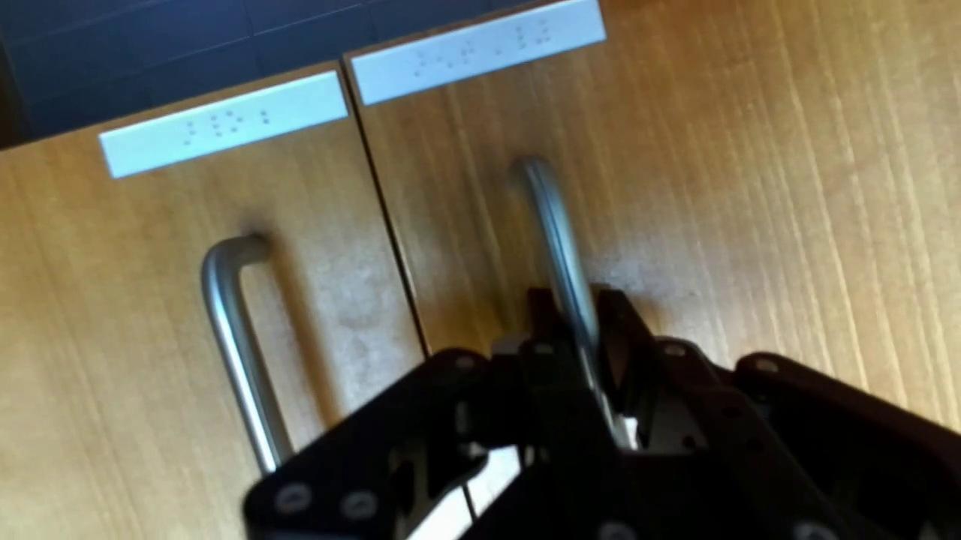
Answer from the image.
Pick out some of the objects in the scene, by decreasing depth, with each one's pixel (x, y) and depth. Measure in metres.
1. wooden cabinet: [119, 415], 0.179 m
2. wooden cabinet: [784, 176], 0.169 m

